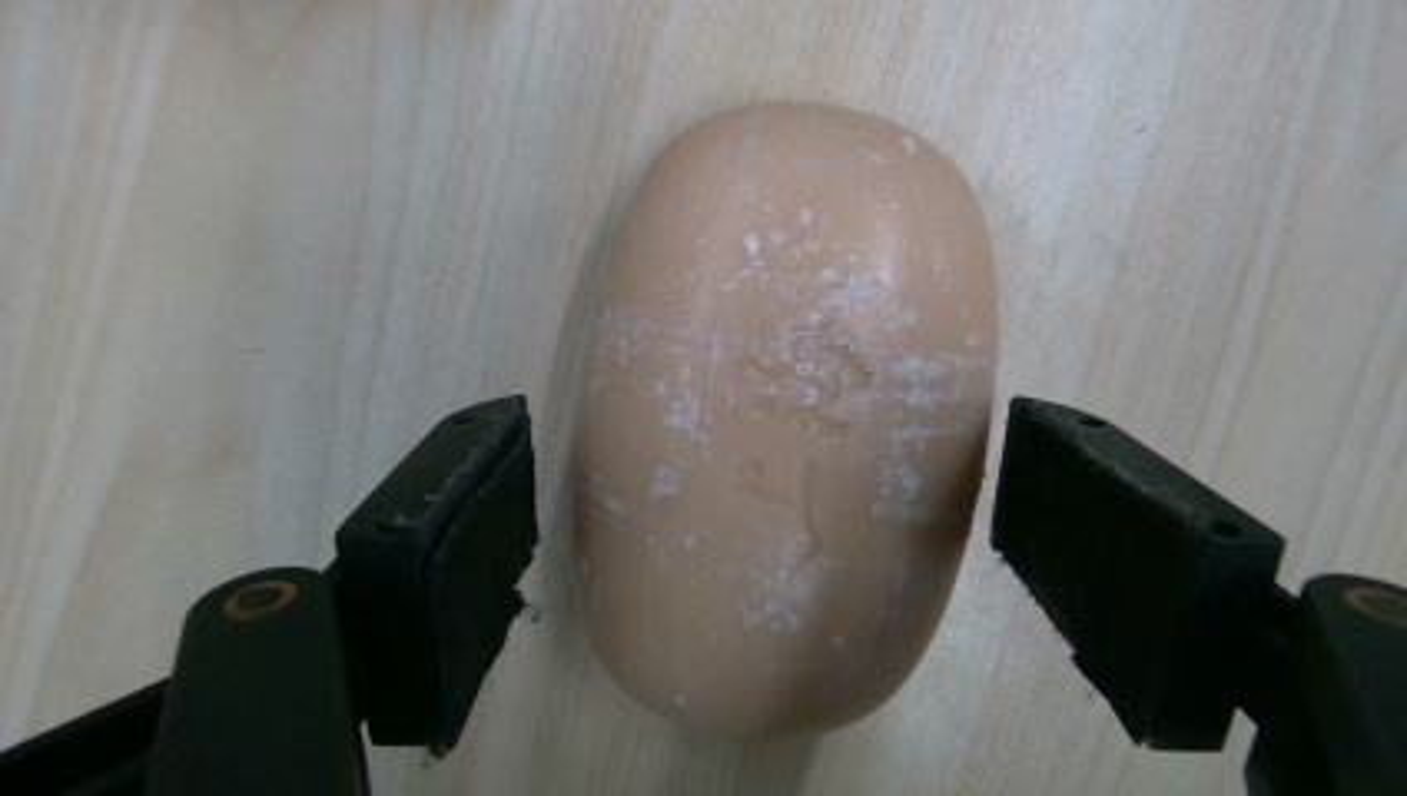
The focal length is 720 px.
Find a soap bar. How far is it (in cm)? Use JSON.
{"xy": [781, 412], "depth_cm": 7.8}
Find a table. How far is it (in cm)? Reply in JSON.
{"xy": [250, 200], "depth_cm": 11.6}
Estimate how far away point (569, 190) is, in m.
0.116
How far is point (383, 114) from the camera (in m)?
0.114
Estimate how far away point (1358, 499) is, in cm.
12.2
